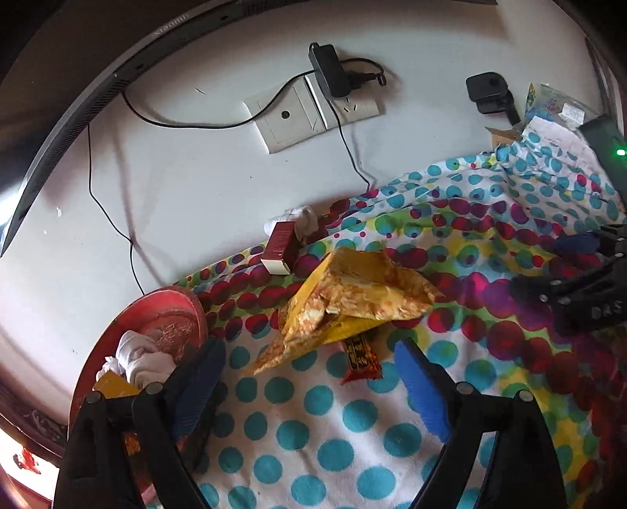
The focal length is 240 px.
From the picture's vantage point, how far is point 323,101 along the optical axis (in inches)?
10.29

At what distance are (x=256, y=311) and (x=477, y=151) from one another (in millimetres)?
480

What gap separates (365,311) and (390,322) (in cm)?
4.7

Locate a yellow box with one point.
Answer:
[114, 386]

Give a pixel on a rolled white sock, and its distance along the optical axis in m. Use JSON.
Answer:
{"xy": [143, 360], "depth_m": 0.188}

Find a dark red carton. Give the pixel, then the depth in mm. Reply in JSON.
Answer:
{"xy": [280, 251], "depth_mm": 268}

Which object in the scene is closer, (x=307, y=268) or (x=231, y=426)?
(x=231, y=426)

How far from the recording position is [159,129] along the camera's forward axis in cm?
23.8

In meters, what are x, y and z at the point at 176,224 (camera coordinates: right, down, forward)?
(-0.203, -0.070, 0.323)

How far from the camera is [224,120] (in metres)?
0.257

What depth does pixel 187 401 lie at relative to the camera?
0.226 ft

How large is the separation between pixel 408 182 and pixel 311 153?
0.157 metres

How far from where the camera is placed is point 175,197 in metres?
0.300

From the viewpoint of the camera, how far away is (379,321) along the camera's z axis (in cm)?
16.3

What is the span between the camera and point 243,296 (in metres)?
0.278

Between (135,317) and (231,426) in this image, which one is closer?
(231,426)

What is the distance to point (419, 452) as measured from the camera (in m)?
0.105

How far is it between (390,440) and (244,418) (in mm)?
115

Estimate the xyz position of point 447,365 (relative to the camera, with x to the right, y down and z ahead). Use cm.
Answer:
(9.7, 6.7, 14.0)

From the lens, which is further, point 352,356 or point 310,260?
point 310,260

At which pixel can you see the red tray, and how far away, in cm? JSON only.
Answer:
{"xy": [165, 309], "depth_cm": 32.2}

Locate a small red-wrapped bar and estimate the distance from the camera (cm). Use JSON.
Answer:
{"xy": [361, 358], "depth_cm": 15.9}

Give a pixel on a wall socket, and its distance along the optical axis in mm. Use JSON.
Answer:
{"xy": [314, 112], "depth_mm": 269}
